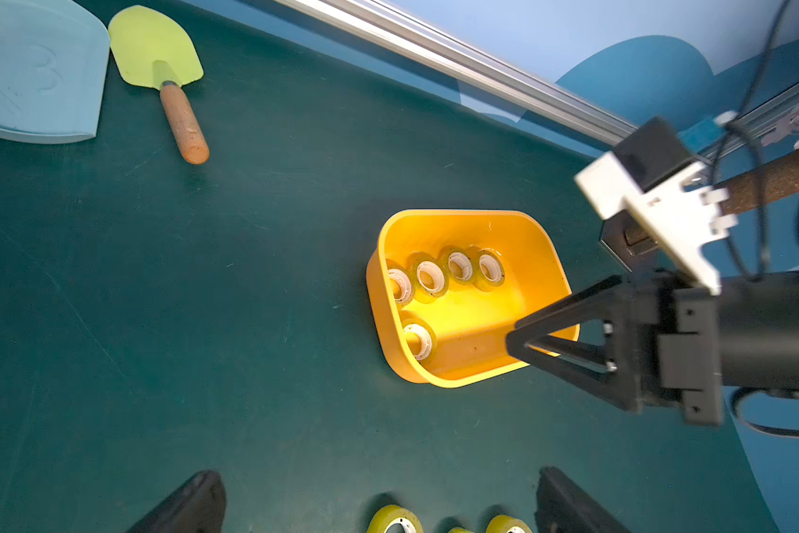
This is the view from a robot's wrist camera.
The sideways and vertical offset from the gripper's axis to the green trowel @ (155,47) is 8.7 inches left and 5.6 inches up.
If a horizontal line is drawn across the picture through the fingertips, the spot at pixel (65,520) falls below it.
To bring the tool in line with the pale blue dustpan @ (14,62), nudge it left.
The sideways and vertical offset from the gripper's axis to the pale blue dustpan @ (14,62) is 11.7 inches left and 4.9 inches up.
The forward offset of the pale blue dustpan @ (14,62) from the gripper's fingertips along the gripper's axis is 9.8 inches.
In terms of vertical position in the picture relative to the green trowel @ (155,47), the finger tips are further down.
